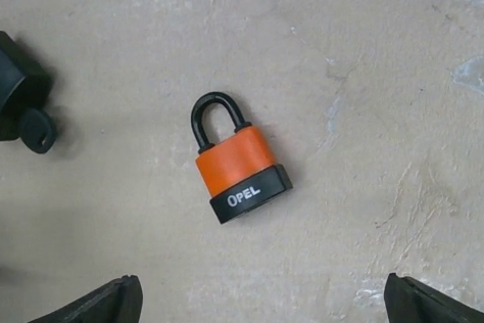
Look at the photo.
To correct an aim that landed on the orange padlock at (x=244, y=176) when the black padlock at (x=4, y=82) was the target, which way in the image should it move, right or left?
left
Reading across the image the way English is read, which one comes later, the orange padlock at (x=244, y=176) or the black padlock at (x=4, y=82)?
the orange padlock
